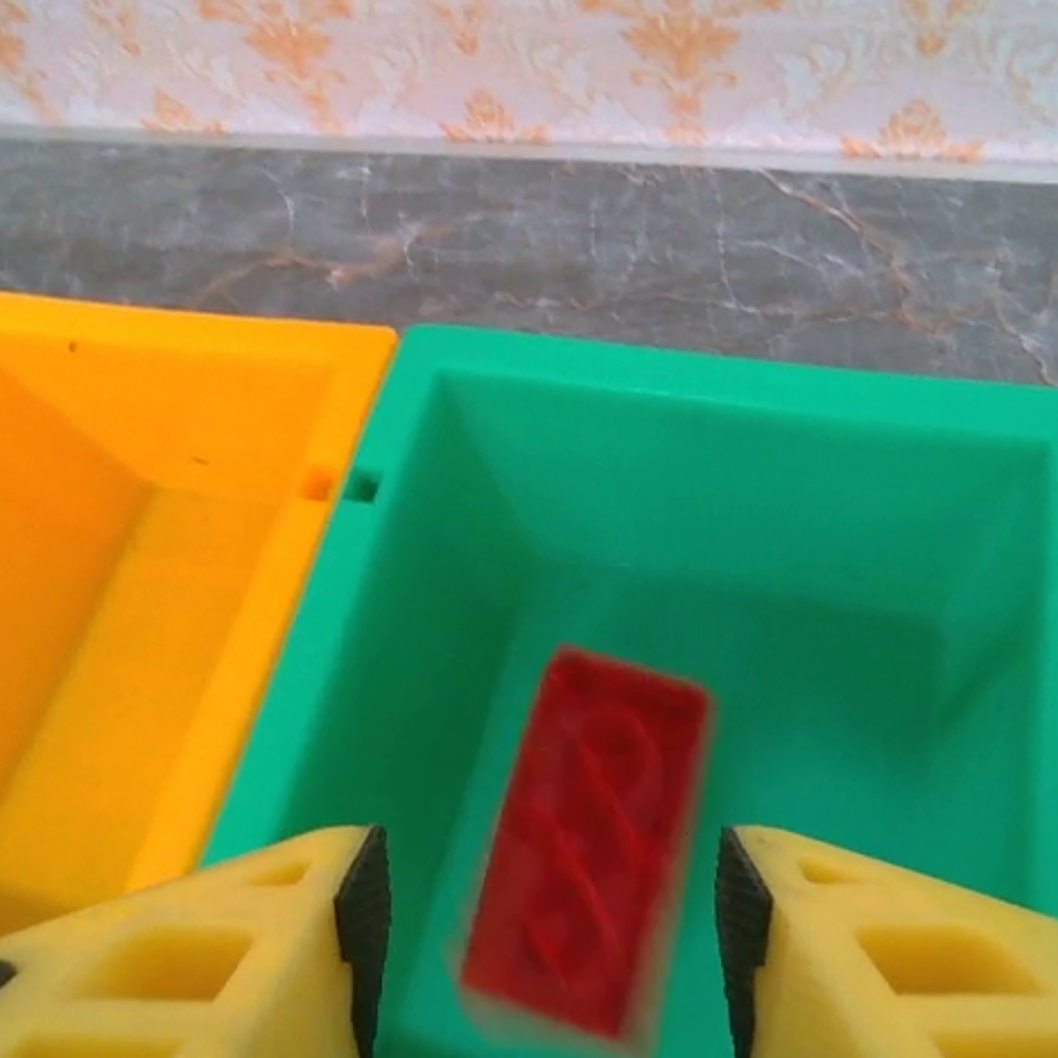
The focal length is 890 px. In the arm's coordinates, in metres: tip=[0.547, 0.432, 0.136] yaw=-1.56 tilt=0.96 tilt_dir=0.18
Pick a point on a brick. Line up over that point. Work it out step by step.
Brick: at (586, 844)
Spot straight below the gripper: (655, 923)
Gap right in the image: about -0.013 m
Gap up in the image: about 0.014 m
Image right, in the arm's axes = (cos(yaw), sin(yaw)) = (cos(-1.56), sin(-1.56)) = (0.011, -1.000)
Image up, in the arm's axes = (-sin(yaw), cos(yaw)) = (1.000, 0.011)
Move = gap right * image right + gap up * image up = -0.013 * (0.011, -1.000) + 0.014 * (1.000, 0.011) = (0.014, 0.013) m
Goal = tip + move = (0.547, 0.432) + (0.014, 0.013) = (0.561, 0.445) m
Length of the move = sqrt(0.014^2 + 0.013^2) = 0.019 m
Lined up to begin with (within 0.02 m)? 0.019 < 0.02, so yes
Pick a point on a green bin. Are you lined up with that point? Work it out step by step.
Green bin: at (993, 484)
Spot straight below the gripper: (655, 923)
Gap right in the image: about 0.064 m
Gap up in the image: about 0.060 m
Image right, in the arm's axes = (cos(yaw), sin(yaw)) = (cos(-1.56), sin(-1.56)) = (0.011, -1.000)
Image up, in the arm's axes = (-sin(yaw), cos(yaw)) = (1.000, 0.011)
Move = gap right * image right + gap up * image up = 0.064 * (0.011, -1.000) + 0.060 * (1.000, 0.011) = (0.061, -0.063) m
Goal = tip + move = (0.547, 0.432) + (0.061, -0.063) = (0.608, 0.369) m
Length of the move = sqrt(0.061^2 + (-0.063)^2) = 0.088 m
Lined up (within 0.02 m)? 0.088 >= 0.02, so no
